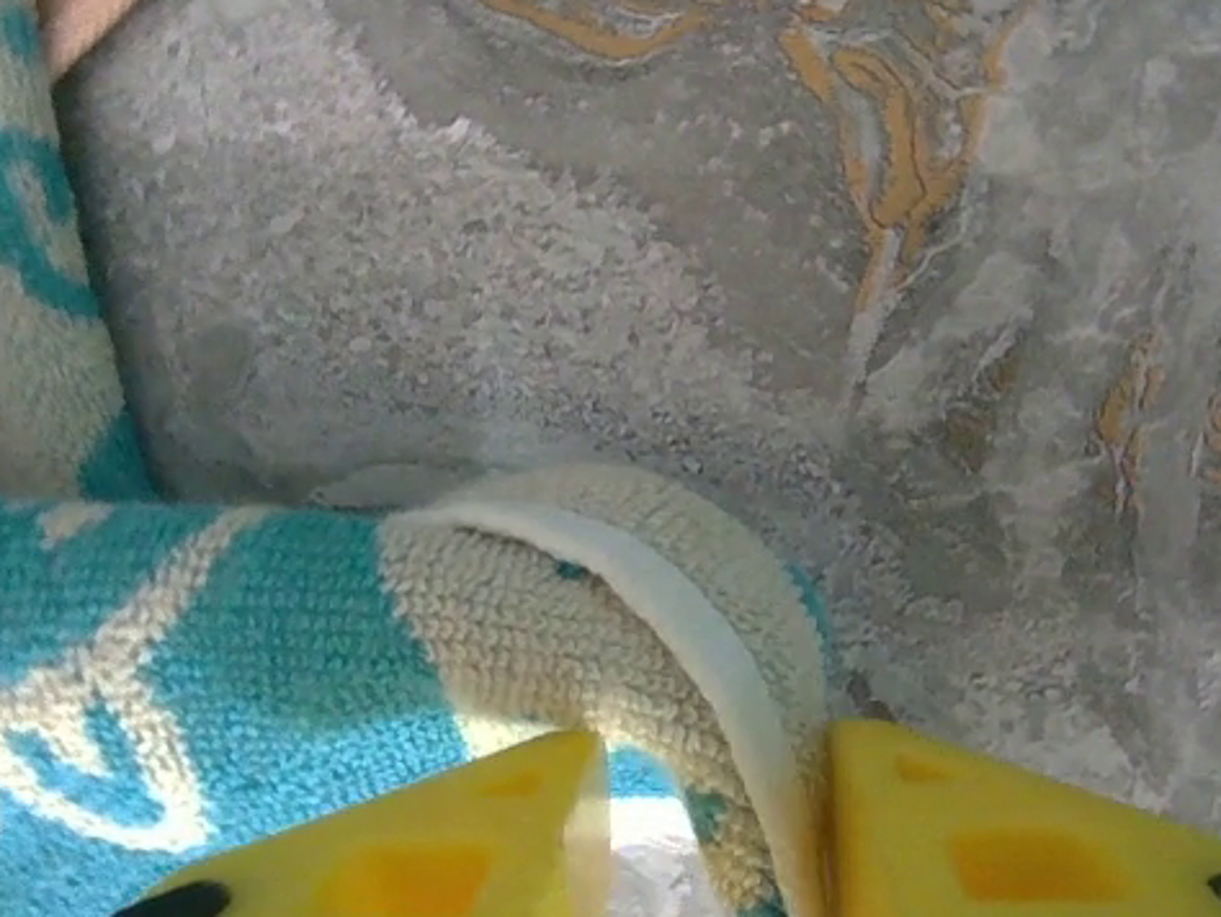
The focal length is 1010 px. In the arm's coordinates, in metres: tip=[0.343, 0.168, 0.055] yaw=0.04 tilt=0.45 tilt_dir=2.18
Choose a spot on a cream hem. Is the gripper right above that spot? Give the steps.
Cream hem: at (704, 624)
Going straight down, the gripper lands at: (718, 773)
Error right in the picture ~ 0.000 m
Error up in the picture ~ 0.014 m
Picture right, in the arm's axes = (cos(yaw), sin(yaw)) = (cos(0.04), sin(0.04)) = (0.999, 0.040)
Picture up, in the arm's axes = (-sin(yaw), cos(yaw)) = (-0.040, 0.999)
Move = error right * picture right + error up * picture up = 0.000 * (0.999, 0.040) + 0.014 * (-0.040, 0.999) = (-0.001, 0.014) m
Target = tip + move = (0.343, 0.168) + (-0.001, 0.014) = (0.342, 0.182) m
Distance to move = sqrt((-0.001)**2 + 0.014**2) = 0.014 m
Lined up (within 0.02 m)? 0.014 < 0.02, so yes
